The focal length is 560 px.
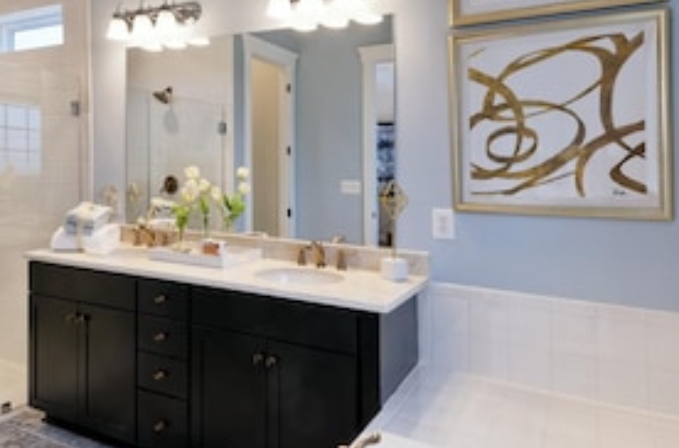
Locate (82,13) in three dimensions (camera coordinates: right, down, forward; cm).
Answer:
(-148, -120, 295)

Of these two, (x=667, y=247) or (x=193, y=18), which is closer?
(x=667, y=247)

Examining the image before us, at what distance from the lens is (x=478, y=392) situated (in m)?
2.11

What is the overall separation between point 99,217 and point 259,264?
0.87 meters

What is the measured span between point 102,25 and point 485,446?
2742mm

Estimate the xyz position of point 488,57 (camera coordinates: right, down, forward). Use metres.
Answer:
(0.54, -0.63, 2.09)

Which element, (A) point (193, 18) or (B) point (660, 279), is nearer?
(B) point (660, 279)

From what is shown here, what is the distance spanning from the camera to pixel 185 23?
2.69m

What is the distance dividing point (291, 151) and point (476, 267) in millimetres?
931

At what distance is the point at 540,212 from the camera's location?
2071mm

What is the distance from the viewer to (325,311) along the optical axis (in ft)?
6.40

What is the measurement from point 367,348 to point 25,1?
294cm

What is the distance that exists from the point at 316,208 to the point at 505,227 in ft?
2.62

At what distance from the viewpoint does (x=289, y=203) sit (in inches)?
99.6

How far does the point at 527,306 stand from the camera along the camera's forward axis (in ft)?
6.99

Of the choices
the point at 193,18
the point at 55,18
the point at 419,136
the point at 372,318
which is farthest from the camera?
the point at 55,18

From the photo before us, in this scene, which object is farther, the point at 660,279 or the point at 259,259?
the point at 259,259

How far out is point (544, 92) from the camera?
2.02m

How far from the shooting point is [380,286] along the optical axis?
2.13m

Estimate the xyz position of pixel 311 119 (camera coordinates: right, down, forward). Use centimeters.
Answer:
(-15, -48, 245)

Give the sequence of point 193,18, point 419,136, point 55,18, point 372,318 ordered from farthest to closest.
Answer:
point 55,18 > point 193,18 > point 419,136 > point 372,318

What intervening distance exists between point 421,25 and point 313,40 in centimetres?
49

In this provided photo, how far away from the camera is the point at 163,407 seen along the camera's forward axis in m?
2.30
